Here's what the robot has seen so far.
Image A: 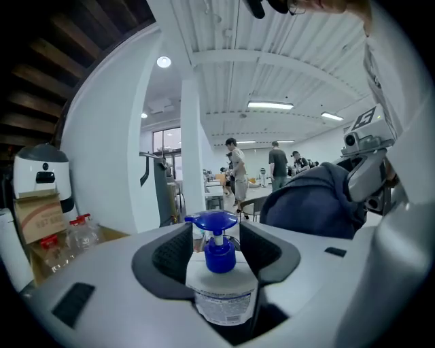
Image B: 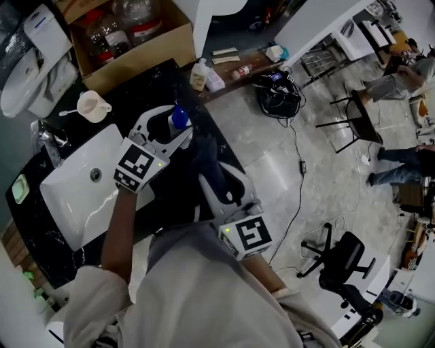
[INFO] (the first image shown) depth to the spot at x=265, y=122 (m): 3.47
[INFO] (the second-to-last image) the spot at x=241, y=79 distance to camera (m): 1.60
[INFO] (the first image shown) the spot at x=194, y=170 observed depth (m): 1.28
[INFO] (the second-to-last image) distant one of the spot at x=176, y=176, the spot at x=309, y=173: spot at x=176, y=176
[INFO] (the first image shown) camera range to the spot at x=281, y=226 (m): 0.10
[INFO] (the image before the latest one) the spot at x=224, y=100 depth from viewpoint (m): 2.28
